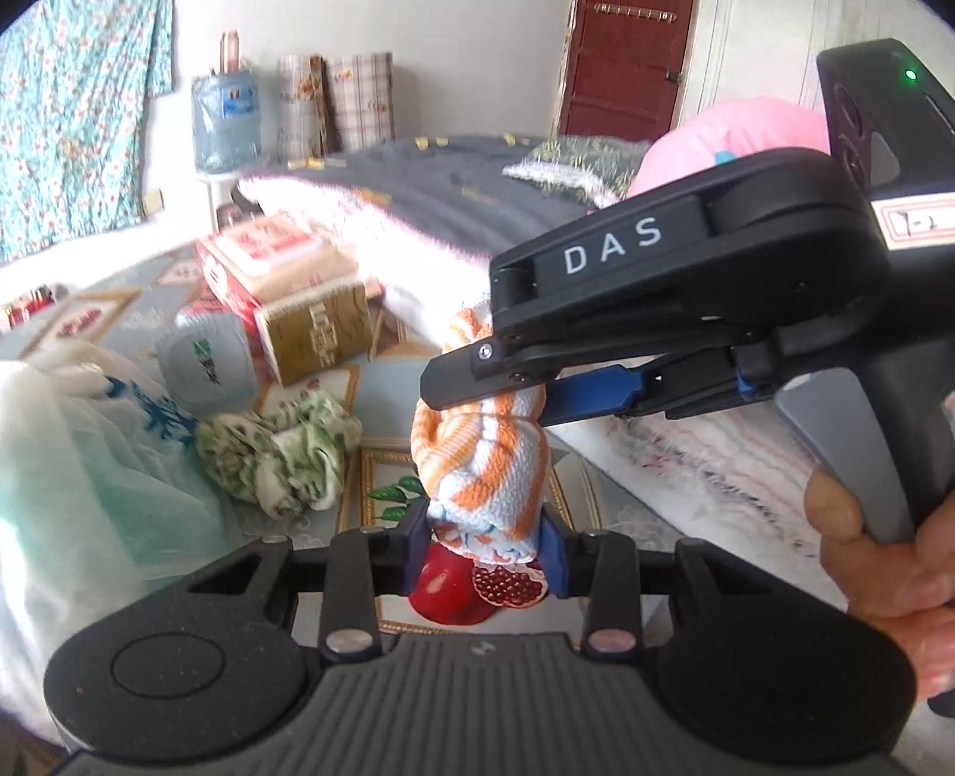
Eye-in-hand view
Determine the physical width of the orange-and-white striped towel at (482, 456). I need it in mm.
About 38 millimeters.
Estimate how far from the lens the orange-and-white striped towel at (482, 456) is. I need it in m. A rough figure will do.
About 0.14 meters.
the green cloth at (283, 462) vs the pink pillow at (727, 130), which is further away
The pink pillow.
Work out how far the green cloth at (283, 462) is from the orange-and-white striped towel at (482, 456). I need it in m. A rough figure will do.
About 0.11 meters.
